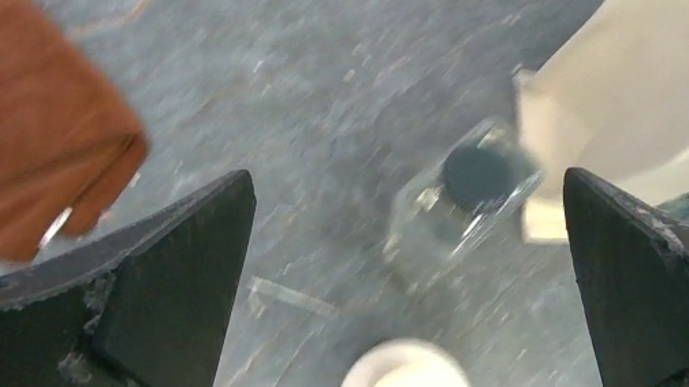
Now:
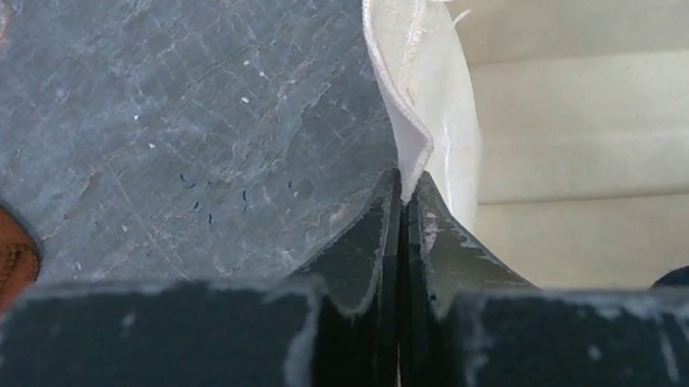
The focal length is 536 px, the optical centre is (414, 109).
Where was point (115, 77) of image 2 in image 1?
[249, 32]
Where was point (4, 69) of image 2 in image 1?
[158, 4]
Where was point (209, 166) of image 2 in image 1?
[310, 114]
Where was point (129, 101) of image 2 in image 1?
[255, 52]
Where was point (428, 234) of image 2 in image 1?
on the gripper
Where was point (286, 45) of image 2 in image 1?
[390, 44]
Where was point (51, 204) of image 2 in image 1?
[168, 112]
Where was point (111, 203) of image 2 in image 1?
[221, 123]
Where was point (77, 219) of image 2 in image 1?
[187, 128]
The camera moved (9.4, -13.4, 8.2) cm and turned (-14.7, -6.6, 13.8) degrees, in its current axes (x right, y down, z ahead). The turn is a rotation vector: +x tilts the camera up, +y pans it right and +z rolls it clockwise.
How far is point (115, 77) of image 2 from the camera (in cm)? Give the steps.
Match in image 1: (249, 32)
Lens distortion: small
Corrected for the turn = (249, 32) rotated by (14.7, 6.6, -13.8) degrees = (276, -74)
Parallax in x = 276 - 115 = 161 px
Pixels from centre = 276 - 414 = -138 px
Depth = (focal length * move right - pixels from centre * move ahead) / parallax = (536 * 9.4 - (-138) * 8.2) / 161 = (5038.4 - (-1131.6)) / 161 = 6170 / 161 = 38.3 cm
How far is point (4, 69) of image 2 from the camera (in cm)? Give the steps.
Match in image 1: (158, 4)
Lens distortion: small
Corrected for the turn = (158, 4) rotated by (14.7, 6.6, -13.8) degrees = (181, -78)
Parallax in x = 181 - 4 = 177 px
Pixels from centre = 181 - 414 = -233 px
Depth = (focal length * move right - pixels from centre * move ahead) / parallax = (536 * 9.4 - (-233) * 8.2) / 177 = (5038.4 - (-1910.6)) / 177 = 6949 / 177 = 39.3 cm
